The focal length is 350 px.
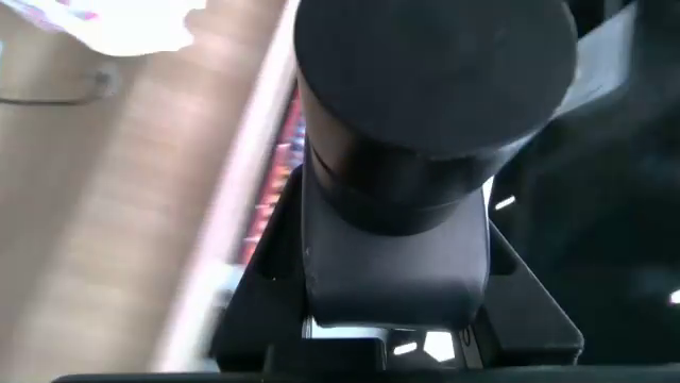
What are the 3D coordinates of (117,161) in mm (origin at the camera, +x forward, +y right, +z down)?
(602, -390, -52)

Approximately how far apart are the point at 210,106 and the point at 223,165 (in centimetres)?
11.5

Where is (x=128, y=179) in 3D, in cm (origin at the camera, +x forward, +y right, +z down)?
(60.0, -36.9, -2.0)

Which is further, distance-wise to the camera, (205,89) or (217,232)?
(205,89)

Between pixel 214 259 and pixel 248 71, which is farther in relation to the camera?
pixel 248 71

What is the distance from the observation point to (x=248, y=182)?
0.49 m

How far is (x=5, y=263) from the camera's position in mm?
456

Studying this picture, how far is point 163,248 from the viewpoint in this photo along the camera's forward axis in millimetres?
590

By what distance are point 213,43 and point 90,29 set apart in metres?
0.33

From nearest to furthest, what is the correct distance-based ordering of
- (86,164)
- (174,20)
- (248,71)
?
(174,20) < (86,164) < (248,71)

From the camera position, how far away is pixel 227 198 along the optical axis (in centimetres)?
47.4

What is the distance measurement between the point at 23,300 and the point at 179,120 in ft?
1.18

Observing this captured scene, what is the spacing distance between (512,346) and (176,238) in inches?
24.30

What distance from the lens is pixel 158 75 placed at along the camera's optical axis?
2.081 ft

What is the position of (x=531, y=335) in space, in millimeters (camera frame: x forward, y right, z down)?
(72, 40, 30)

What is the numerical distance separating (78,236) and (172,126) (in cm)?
24.2

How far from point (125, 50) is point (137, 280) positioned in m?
0.38

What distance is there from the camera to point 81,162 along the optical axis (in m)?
0.54

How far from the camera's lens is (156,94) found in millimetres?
631

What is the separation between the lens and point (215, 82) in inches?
25.72

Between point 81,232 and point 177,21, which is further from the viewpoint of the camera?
point 81,232

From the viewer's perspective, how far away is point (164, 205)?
60.2cm

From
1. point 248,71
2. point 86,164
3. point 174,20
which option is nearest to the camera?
point 174,20
